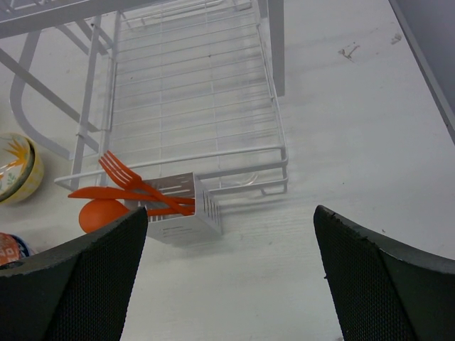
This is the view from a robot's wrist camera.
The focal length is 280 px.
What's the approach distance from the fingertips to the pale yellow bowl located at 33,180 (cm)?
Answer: The pale yellow bowl located at 33,180: 18.7 cm.
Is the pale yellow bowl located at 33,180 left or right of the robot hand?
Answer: Pretty sure it's left.
